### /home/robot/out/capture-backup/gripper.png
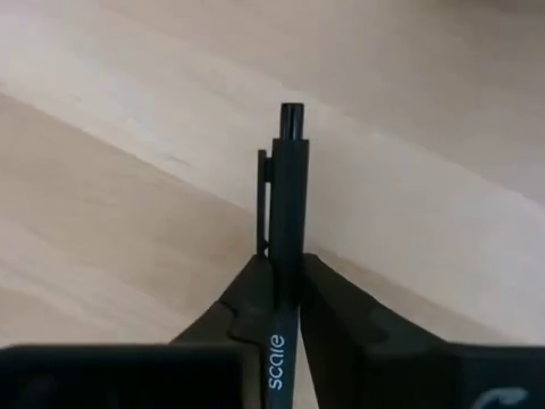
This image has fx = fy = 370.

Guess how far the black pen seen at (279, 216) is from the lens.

Roughly 0.099 meters.

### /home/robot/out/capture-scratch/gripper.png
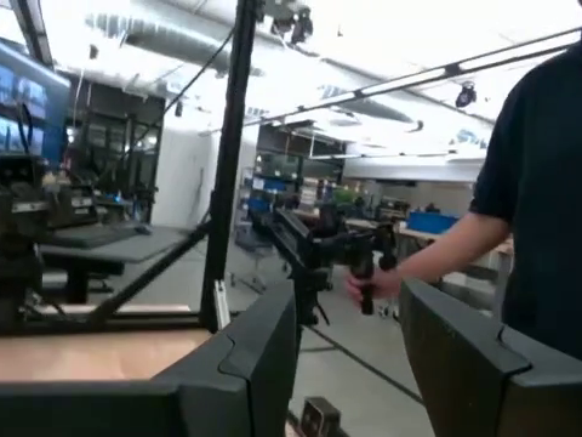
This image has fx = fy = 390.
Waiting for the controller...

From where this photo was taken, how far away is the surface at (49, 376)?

Approximately 0.560 meters.

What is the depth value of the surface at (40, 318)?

0.713 meters from the camera.

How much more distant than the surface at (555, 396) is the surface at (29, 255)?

The surface at (29, 255) is farther by 0.628 meters.

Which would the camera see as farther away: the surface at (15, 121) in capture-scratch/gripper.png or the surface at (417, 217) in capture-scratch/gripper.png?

I'd go with the surface at (417, 217) in capture-scratch/gripper.png.

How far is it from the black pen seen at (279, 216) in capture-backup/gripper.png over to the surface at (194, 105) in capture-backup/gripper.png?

Approximately 0.061 meters.

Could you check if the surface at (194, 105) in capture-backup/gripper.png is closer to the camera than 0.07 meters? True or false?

false

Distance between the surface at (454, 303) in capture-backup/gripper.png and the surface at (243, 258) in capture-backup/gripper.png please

About 0.079 meters apart.

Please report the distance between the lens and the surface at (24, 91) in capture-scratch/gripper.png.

1.411 meters from the camera.

